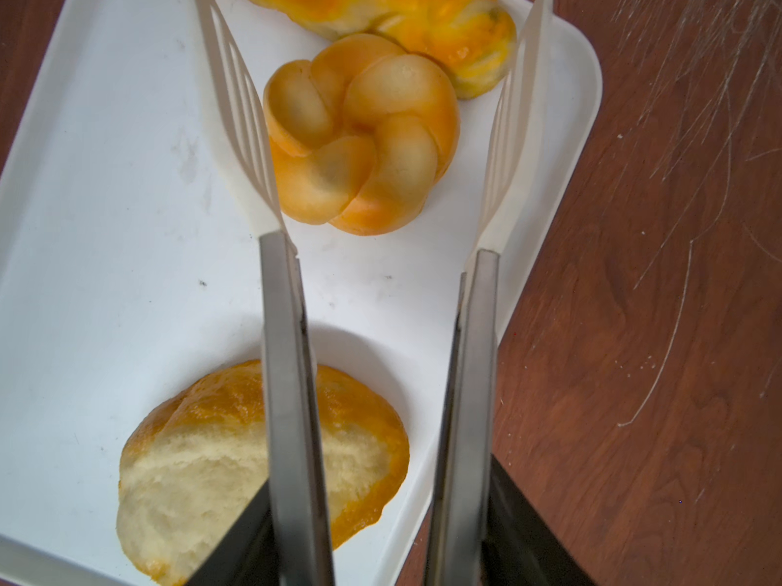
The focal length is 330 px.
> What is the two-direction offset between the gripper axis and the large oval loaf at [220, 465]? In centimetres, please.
Left: 7.0cm / down: 3.4cm.
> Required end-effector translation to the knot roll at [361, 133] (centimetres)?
Left: 1.5cm / up: 7.8cm / forward: 10.2cm.
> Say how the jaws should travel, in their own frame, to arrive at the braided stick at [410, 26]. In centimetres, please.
Right: 0.8cm / up: 11.9cm / forward: 12.5cm.
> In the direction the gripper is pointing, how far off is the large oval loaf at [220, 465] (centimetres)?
2.8cm.
